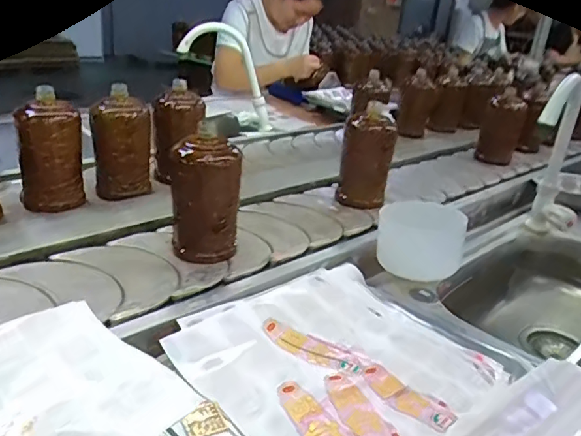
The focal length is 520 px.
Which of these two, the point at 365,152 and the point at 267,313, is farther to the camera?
the point at 365,152

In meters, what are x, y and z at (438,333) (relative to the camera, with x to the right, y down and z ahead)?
(0.174, 0.136, 0.614)

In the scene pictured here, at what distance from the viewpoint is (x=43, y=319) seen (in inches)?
18.64

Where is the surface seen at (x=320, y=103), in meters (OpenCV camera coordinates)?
(0.098, -0.378, 1.725)

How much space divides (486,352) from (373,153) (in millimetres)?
430

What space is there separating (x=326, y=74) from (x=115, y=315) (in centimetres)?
143.3

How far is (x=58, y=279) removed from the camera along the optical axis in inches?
24.73

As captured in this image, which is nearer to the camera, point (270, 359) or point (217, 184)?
point (270, 359)

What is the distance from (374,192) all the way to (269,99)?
1.024 metres

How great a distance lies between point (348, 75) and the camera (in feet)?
8.676

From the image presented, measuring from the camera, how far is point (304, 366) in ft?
1.801

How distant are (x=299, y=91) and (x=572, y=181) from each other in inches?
35.94

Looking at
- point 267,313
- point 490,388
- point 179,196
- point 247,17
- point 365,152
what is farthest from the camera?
point 247,17

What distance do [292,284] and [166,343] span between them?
0.200 m

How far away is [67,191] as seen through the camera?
80.9 centimetres

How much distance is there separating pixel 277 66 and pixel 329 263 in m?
1.286

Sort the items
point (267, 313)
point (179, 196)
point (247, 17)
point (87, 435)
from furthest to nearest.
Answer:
point (247, 17) → point (179, 196) → point (267, 313) → point (87, 435)

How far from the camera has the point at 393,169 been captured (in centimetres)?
127.4

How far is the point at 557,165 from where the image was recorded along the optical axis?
106.3cm

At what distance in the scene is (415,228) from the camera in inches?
29.12

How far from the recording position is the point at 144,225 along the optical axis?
0.790 metres

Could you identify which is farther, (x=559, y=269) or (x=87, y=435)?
(x=559, y=269)

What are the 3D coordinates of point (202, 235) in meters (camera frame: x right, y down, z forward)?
(-0.117, 0.023, 0.697)
